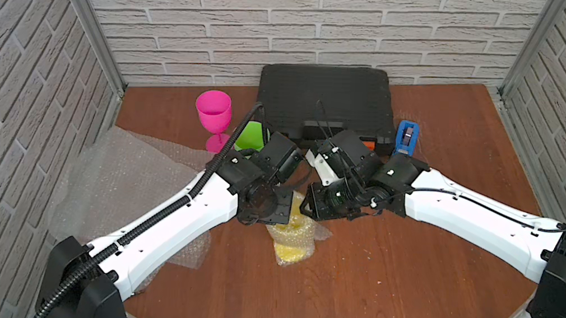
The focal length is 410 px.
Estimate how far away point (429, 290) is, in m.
0.86
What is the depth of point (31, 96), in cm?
84.8
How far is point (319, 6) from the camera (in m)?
1.06
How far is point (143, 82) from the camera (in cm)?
126.6
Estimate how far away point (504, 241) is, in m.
0.47
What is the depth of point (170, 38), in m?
1.14
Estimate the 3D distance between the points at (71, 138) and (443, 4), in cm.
100.7
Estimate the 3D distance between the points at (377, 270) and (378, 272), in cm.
0.7
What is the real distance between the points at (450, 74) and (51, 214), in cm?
113.9
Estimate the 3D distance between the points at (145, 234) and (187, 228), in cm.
4.8
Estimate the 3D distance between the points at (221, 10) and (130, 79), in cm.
39.3
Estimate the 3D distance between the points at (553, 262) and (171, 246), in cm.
43.0
